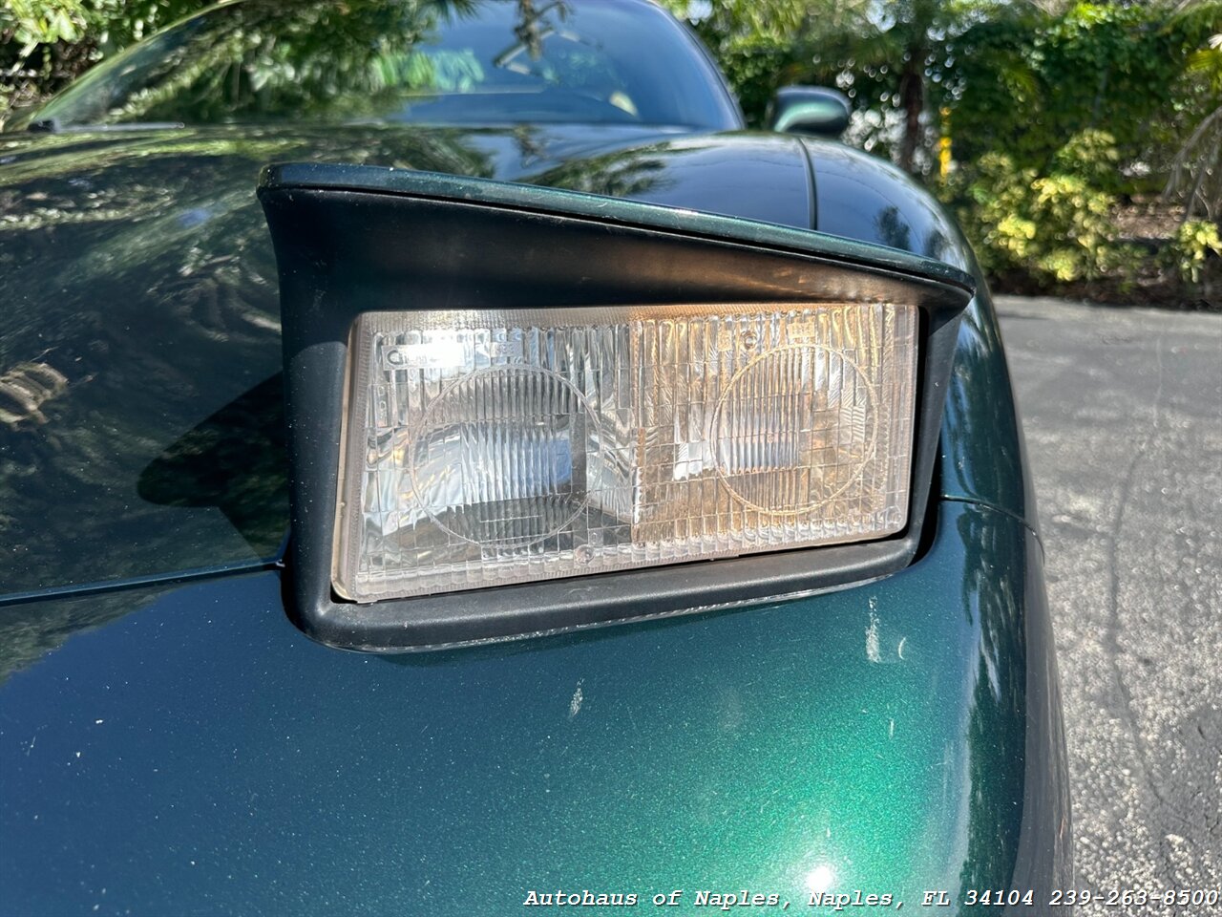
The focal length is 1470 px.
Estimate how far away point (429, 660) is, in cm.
58.7
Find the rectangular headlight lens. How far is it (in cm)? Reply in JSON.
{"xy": [616, 440], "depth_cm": 60.6}
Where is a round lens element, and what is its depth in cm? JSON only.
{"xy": [504, 457], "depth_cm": 59.8}
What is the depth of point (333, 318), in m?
0.56
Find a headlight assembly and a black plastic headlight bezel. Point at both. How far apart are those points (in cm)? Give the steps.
Headlight assembly: pixel (588, 406), depth ≈ 60.1 cm
Black plastic headlight bezel: pixel (551, 267), depth ≈ 57.4 cm
Offset across the image ≈ 5.5 cm
Depth offset = 60.1 - 57.4 = 2.7 cm
Distance = sqrt(offset across the image^2 + depth offset^2) = sqrt(5.5^2 + 2.7^2) = 6.1 cm
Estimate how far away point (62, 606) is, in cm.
59.0
